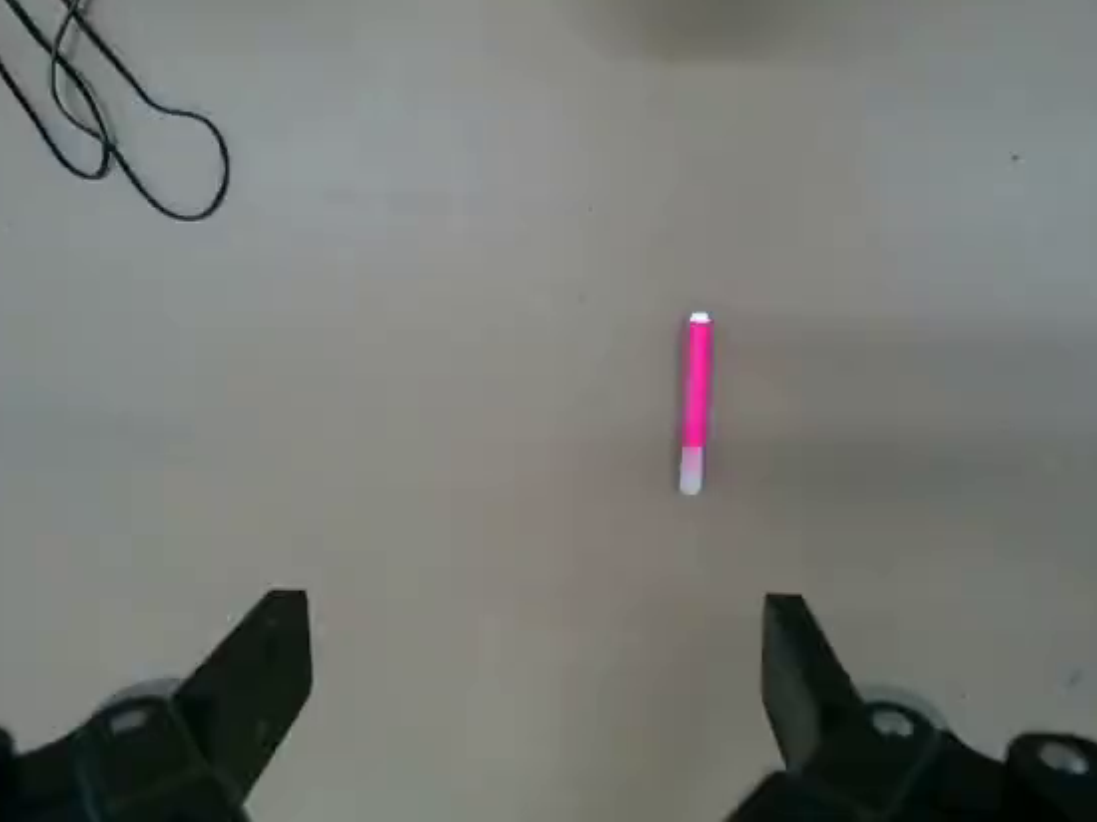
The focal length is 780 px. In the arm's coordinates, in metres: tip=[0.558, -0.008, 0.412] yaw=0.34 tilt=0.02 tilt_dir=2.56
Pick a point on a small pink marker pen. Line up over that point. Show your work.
Small pink marker pen: pixel (701, 322)
Spot straight below the gripper: (587, 361)
Gap right in the image: about 0.080 m
Gap up in the image: about 0.030 m
Image right, in the arm's axes = (cos(yaw), sin(yaw)) = (cos(0.34), sin(0.34)) = (0.943, 0.333)
Image up, in the arm's axes = (-sin(yaw), cos(yaw)) = (-0.333, 0.943)
Move = gap right * image right + gap up * image up = 0.080 * (0.943, 0.333) + 0.030 * (-0.333, 0.943) = (0.065, 0.055) m
Target = tip + move = (0.558, -0.008) + (0.065, 0.055) = (0.623, 0.047) m
Length of the move = sqrt(0.065^2 + 0.055^2) = 0.085 m
Lined up already (within 0.02 m)? 0.085 >= 0.02, so no
